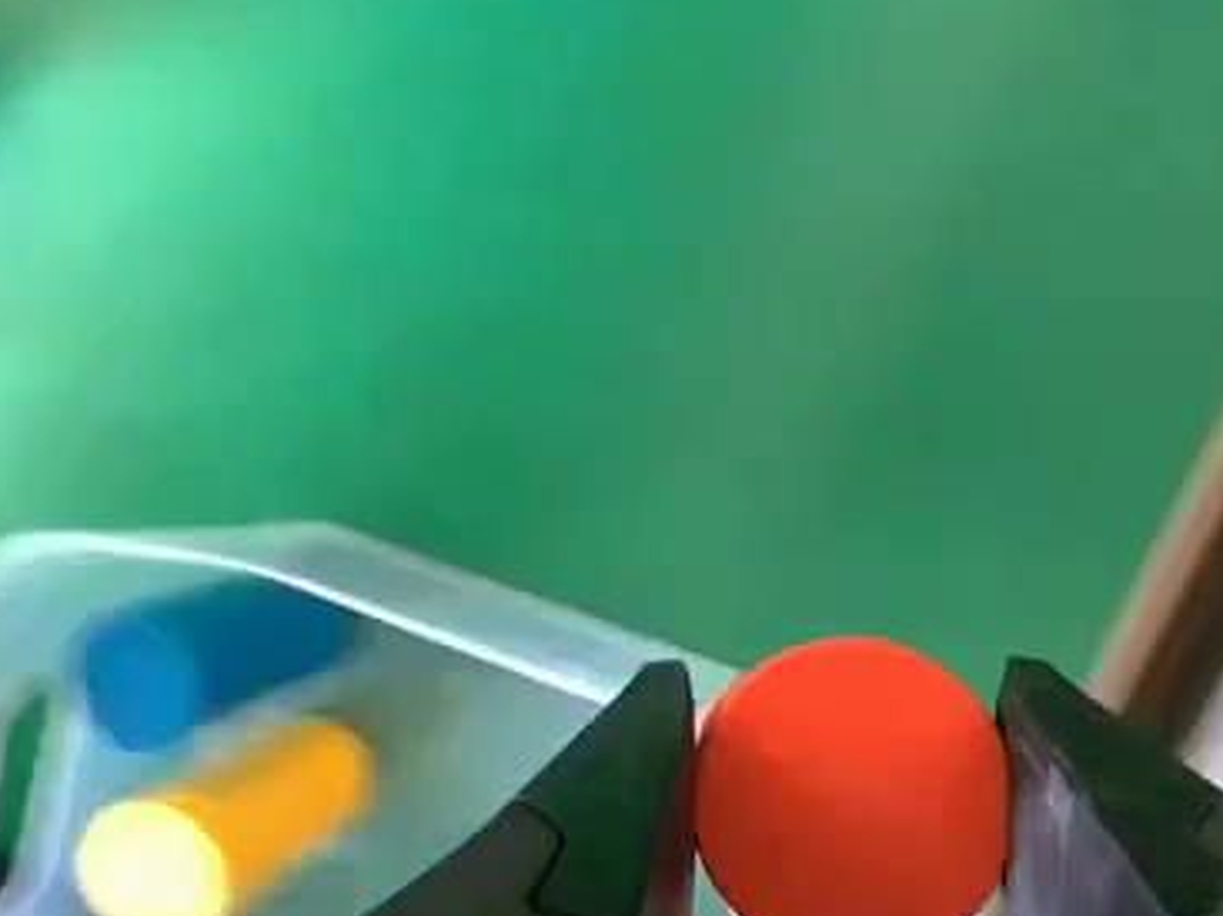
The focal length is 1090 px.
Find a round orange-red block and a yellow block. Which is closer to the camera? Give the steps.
Round orange-red block: pixel (850, 747), depth ≈ 9.2 cm
Yellow block: pixel (188, 847), depth ≈ 20.8 cm
Compare the depths: 9.2 < 20.8
Answer: round orange-red block
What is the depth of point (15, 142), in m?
0.257
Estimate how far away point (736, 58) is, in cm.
23.2
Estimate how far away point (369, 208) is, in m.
0.248
